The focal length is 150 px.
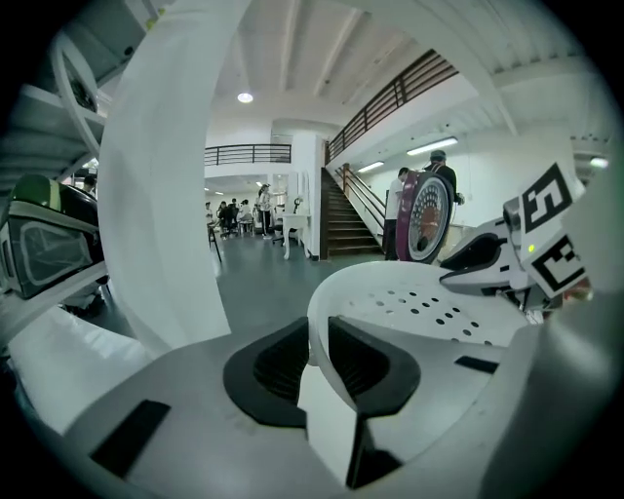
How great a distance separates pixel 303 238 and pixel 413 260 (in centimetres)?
238.5

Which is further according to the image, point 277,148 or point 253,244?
point 277,148

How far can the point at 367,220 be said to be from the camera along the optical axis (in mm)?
3333

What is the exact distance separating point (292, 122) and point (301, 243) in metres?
4.931

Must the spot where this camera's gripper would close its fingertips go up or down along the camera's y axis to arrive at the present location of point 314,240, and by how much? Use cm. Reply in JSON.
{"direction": "up", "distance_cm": 17.3}

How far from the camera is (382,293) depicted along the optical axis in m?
0.184

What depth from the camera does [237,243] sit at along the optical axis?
3.509 metres

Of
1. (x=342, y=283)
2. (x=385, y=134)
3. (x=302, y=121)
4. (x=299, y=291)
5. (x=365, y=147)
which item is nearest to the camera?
(x=342, y=283)

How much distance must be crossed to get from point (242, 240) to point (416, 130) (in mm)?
4700

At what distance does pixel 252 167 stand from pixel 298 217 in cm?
389.7

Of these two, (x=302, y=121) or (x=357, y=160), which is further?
(x=302, y=121)

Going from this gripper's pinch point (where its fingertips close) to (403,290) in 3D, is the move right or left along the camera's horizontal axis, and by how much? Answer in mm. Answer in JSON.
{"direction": "right", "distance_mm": 115}

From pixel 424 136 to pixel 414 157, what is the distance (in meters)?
0.579

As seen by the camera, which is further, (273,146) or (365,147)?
(273,146)

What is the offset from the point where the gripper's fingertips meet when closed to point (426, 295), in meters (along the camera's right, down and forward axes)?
(0.145, 0.013, 0.060)

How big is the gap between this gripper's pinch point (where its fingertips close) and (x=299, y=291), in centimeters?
165.0

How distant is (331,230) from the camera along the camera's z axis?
2979mm

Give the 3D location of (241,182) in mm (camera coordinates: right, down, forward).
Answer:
(-2689, -2355, 4749)

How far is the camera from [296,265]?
233.0 centimetres

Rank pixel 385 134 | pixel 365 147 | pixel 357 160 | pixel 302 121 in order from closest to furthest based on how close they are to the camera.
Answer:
1. pixel 385 134
2. pixel 365 147
3. pixel 357 160
4. pixel 302 121

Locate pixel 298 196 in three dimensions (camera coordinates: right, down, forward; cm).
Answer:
(-35.1, -107.4, 296.9)

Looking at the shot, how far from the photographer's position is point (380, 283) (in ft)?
0.624

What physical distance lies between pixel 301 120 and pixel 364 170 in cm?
328.1

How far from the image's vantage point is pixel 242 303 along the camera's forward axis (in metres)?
1.422

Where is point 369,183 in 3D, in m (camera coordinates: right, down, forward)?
(1.706, -2.050, 4.346)

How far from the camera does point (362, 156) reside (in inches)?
139.70

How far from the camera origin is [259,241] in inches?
144.85
